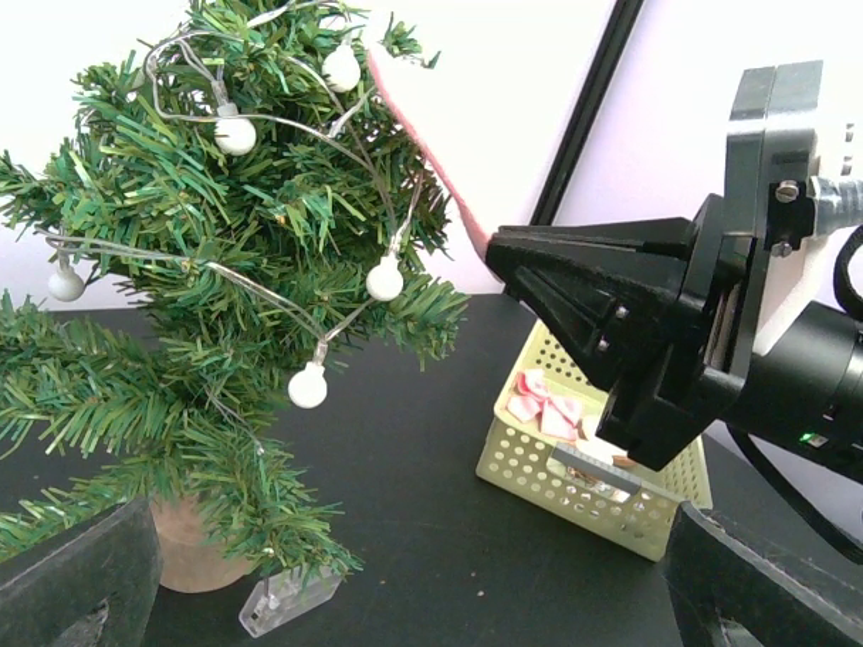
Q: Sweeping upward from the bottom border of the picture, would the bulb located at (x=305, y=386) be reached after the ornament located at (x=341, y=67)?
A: No
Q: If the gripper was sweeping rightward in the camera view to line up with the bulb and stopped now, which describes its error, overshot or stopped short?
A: Overshot
